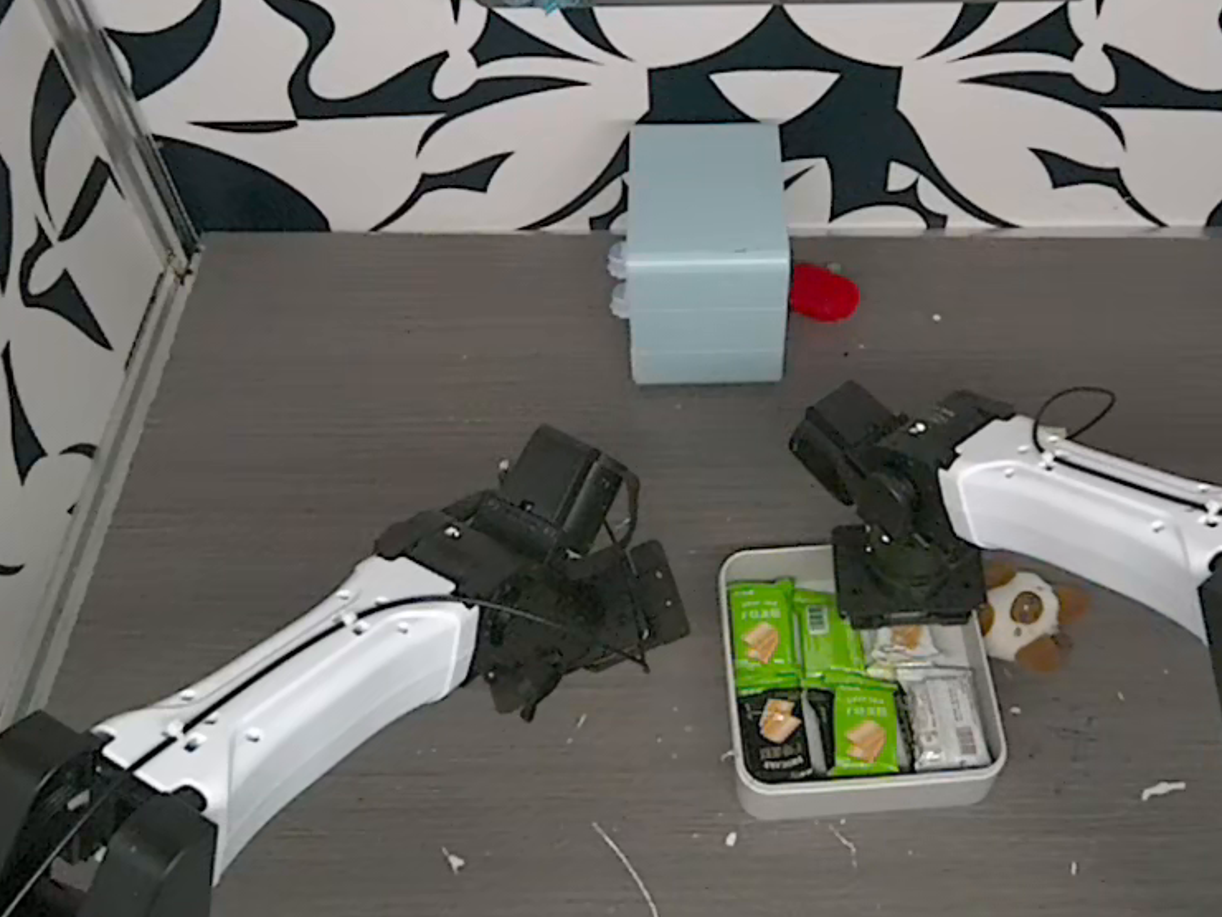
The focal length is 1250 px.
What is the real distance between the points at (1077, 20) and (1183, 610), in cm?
67.7
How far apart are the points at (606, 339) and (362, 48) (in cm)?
33.5
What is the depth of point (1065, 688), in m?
0.93
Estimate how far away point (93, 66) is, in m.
1.09
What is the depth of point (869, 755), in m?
0.86
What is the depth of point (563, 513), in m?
0.70
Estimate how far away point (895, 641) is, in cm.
91.7
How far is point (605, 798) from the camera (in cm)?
88.4
